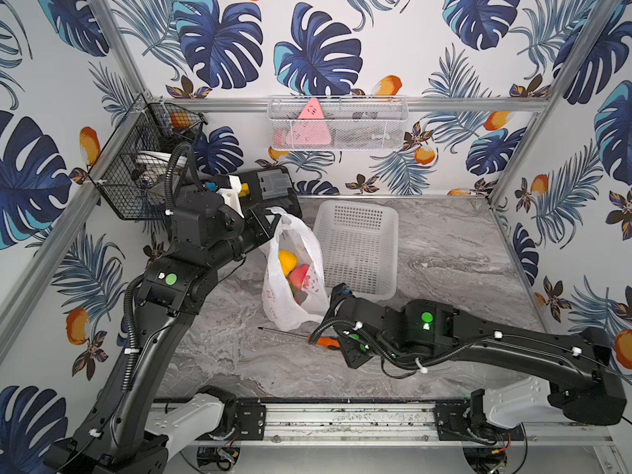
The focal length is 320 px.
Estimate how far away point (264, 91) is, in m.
0.93
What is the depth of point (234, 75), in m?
0.90
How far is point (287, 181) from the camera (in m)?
1.05
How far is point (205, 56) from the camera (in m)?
0.85
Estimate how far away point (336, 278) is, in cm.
101.1
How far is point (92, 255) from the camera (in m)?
0.75
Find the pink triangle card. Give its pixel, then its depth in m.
(310, 127), 0.947 m
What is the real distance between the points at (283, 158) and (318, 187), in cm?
18.6
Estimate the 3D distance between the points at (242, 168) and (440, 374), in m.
0.92
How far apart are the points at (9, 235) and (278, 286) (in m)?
0.47
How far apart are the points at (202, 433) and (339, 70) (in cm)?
92.3
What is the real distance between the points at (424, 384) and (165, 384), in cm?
67.3
